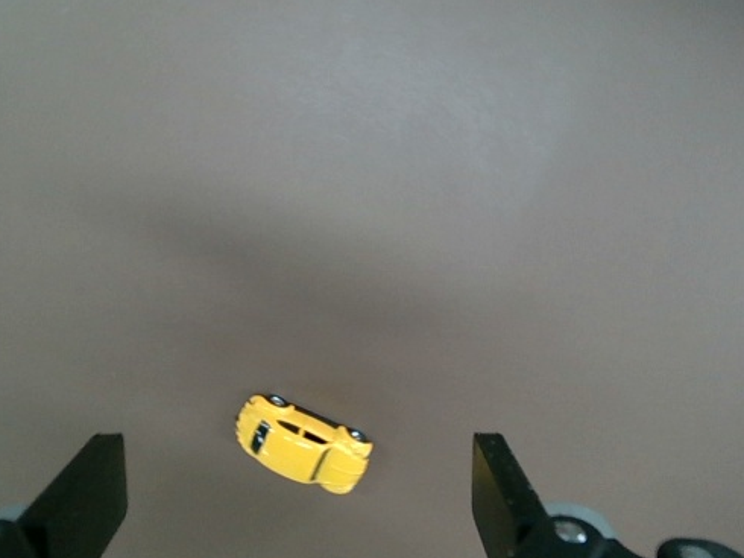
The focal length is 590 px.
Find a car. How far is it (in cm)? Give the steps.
Pixel: (307, 447)
Edges: (236, 417), (364, 471)
Size in the image = sqrt((364 - 236)**2 + (471 - 417)**2) = 139 px
Actual size ~ 10.6 cm
Depth = focal length * actual size / size in the image = 590 * 10.6 / 139 = 45.0 cm
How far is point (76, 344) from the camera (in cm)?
46.9
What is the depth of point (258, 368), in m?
0.466
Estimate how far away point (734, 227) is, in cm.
43.8
